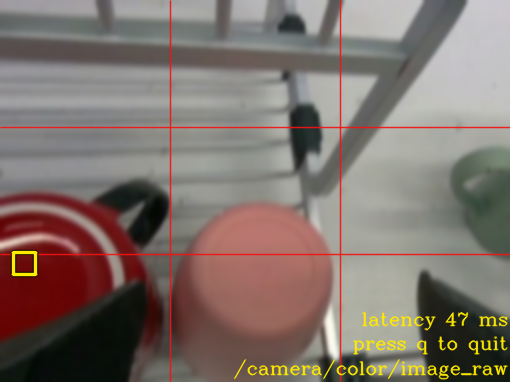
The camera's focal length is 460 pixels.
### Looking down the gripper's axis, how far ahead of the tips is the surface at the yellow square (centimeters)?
2.3 cm.

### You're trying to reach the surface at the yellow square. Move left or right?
Left.

